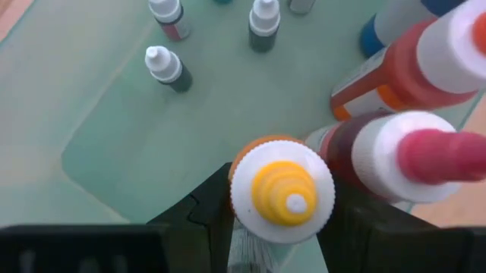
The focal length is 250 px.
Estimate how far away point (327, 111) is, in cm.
17.1
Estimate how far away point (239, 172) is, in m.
0.07
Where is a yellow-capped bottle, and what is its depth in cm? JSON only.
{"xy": [281, 178], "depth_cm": 6.4}
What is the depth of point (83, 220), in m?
0.17
